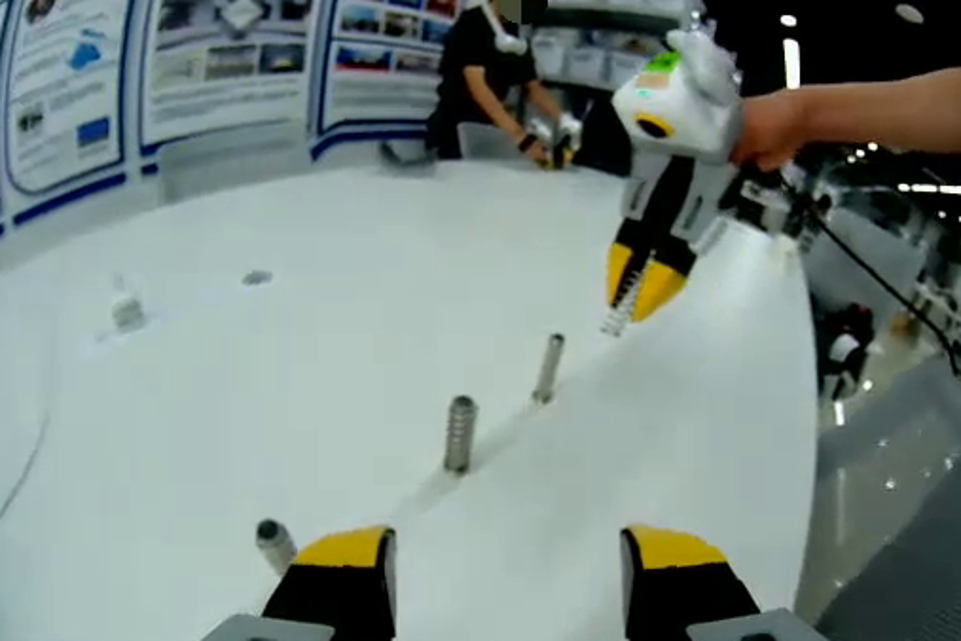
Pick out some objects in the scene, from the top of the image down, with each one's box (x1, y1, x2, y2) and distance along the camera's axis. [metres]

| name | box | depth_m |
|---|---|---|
| white storage bin | [533, 34, 572, 78] | 2.209 |
| white storage bin | [567, 47, 608, 87] | 2.140 |
| white storage bin | [608, 53, 648, 89] | 2.001 |
| grey mesh chair | [159, 121, 313, 203] | 0.734 |
| grey mesh chair | [457, 123, 521, 159] | 1.385 |

